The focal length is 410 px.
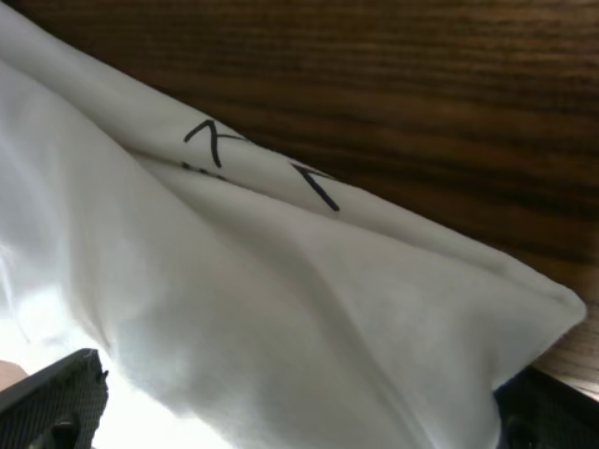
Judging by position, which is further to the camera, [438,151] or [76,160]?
[76,160]

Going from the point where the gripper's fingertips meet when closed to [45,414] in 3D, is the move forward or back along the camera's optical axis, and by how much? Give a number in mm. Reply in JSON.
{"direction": "back", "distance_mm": 23}

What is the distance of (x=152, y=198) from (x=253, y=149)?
0.092 feet

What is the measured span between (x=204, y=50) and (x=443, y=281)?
7.8cm

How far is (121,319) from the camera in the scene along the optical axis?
3.94 inches

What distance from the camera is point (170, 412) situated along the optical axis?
102mm

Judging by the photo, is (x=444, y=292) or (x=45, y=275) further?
(x=45, y=275)

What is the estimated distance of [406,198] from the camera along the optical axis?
0.298 ft

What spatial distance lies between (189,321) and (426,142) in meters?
0.066

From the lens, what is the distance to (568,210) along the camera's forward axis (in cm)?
7.8

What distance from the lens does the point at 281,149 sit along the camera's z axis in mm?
99

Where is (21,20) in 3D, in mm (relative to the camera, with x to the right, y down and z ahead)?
(-81, -60, 116)

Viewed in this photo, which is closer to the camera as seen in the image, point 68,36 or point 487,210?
point 487,210

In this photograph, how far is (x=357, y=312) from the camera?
0.090 metres

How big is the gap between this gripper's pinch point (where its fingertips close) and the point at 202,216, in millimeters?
43

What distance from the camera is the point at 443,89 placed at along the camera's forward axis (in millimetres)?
80

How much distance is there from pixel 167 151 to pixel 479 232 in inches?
3.11

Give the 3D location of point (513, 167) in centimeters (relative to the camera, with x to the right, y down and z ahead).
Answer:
(4.2, -1.1, 8.0)

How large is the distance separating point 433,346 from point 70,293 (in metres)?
0.093

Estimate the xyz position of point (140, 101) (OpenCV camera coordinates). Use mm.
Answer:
(-42, -33, 107)

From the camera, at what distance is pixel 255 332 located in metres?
0.092

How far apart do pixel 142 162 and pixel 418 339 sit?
8.3cm

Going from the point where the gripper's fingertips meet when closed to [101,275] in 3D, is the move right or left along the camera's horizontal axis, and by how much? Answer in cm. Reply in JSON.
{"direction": "left", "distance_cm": 4.9}

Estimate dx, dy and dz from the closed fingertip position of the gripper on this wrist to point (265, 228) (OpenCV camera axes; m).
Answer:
(-0.006, -0.033, 0.001)

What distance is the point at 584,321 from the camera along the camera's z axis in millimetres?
84
